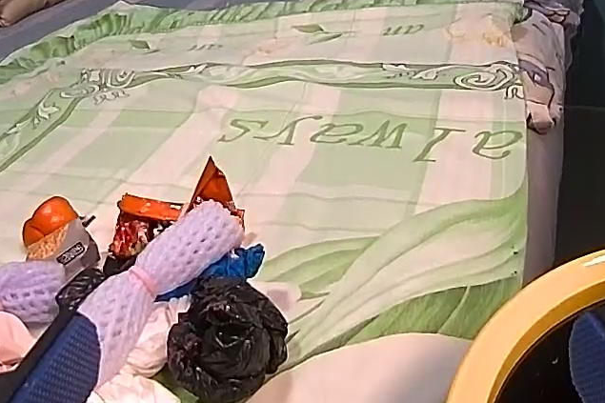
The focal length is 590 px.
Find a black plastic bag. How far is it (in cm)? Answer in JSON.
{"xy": [230, 336], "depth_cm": 31.4}
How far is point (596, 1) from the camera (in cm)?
160.3
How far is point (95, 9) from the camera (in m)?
1.732
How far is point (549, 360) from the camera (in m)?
0.278
